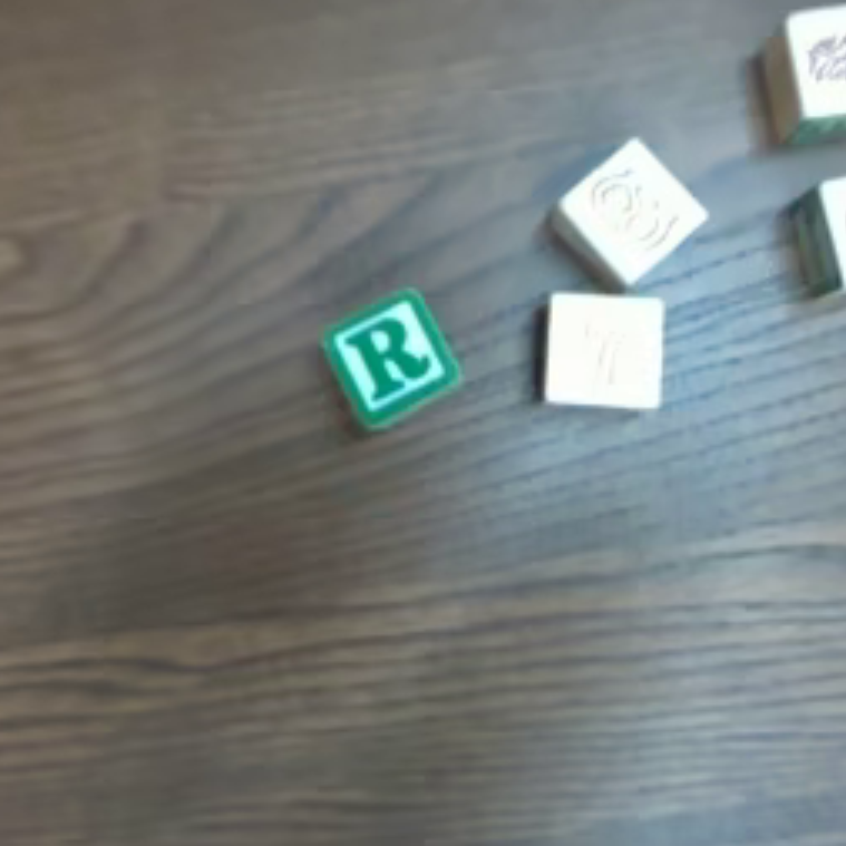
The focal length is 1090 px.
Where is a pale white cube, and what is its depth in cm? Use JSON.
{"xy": [630, 212], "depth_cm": 29.7}
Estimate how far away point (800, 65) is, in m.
0.301
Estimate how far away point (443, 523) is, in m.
0.316
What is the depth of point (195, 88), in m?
0.342
